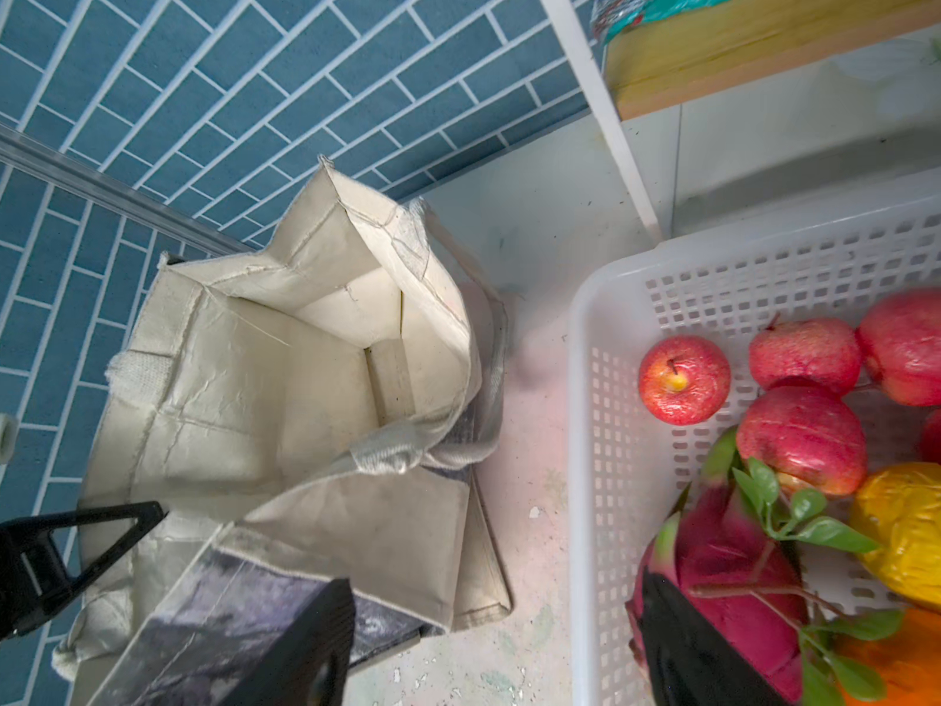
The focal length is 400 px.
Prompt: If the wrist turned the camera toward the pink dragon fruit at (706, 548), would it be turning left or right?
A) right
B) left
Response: A)

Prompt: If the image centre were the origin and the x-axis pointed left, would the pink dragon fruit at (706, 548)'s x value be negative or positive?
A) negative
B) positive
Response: A)

